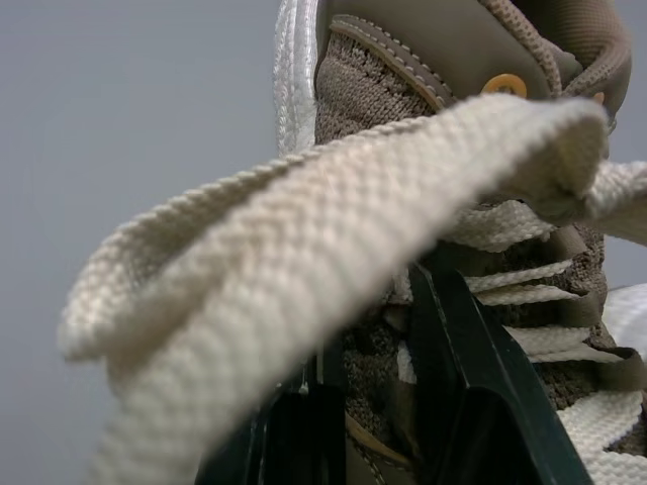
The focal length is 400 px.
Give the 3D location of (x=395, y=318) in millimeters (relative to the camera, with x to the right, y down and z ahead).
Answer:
(15, 17, 85)

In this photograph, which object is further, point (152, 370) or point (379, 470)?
point (379, 470)

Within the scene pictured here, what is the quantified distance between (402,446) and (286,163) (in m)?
0.06

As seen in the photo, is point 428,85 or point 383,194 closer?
point 383,194

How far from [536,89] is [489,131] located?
3.0 centimetres

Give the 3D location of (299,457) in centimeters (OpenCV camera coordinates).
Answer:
(-0.4, 3.4, 6.2)

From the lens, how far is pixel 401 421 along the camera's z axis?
0.08m

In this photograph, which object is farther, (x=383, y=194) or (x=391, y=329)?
(x=391, y=329)

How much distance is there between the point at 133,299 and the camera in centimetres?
6.5

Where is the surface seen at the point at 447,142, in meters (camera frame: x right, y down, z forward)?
(0.019, -0.015, 0.061)

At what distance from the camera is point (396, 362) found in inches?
3.25

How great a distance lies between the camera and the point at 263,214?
60mm

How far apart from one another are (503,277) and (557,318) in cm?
1.9

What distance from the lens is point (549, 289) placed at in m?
0.09

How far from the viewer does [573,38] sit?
96 mm

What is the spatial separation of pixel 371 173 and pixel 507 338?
0.122 feet

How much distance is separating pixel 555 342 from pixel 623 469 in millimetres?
26

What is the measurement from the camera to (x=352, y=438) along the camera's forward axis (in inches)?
3.22

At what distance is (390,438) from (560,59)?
8.9cm

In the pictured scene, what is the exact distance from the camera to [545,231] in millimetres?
89

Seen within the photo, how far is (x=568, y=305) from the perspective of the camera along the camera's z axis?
0.09m
